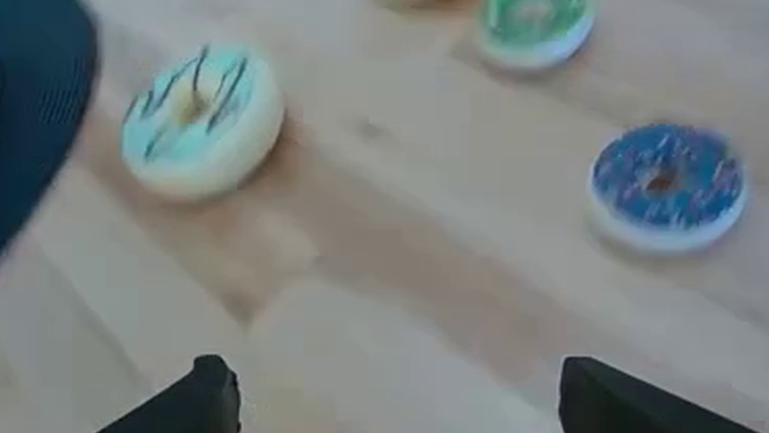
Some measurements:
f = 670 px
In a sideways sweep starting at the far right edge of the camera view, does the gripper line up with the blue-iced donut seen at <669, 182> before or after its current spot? before
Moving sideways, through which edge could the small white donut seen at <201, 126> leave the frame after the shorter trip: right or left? left
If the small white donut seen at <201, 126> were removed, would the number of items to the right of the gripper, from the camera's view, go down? no
